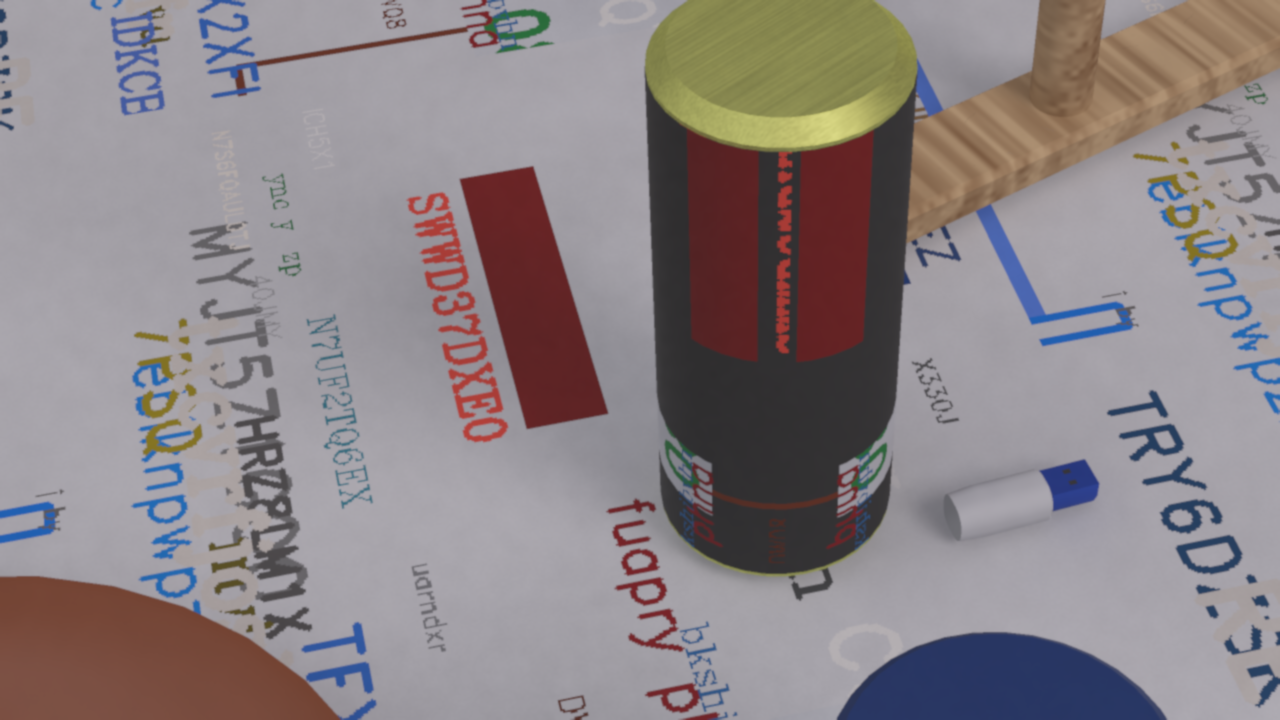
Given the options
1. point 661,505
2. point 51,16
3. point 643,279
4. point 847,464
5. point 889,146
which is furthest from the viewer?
point 51,16

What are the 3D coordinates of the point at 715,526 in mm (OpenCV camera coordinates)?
(17, 37, 532)

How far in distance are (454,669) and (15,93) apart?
0.245m

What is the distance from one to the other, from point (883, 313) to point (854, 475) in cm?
4.5

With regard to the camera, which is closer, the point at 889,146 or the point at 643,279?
the point at 889,146

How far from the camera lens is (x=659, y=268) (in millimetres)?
494

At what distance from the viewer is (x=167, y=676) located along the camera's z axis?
50.8cm

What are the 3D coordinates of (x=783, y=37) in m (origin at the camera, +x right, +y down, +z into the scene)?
(0.028, -0.063, 0.465)

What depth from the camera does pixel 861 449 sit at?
51.7 cm

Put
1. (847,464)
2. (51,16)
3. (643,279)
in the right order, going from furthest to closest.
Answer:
(51,16), (643,279), (847,464)

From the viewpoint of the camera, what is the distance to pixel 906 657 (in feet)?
1.332

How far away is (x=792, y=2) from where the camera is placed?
472 millimetres

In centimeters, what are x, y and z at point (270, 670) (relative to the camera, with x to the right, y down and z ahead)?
(-7.7, 6.5, 50.2)

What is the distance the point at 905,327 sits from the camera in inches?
23.53

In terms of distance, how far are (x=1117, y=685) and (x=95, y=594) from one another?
23.0 cm

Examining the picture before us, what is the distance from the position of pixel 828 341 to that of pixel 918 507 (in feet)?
0.273

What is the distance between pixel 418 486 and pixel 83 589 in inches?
3.34

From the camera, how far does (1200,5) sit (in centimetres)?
66.6

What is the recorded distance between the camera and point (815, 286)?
47.4cm

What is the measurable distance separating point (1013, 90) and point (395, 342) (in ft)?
0.591

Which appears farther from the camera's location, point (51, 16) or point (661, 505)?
point (51, 16)

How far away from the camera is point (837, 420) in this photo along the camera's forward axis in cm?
50.5
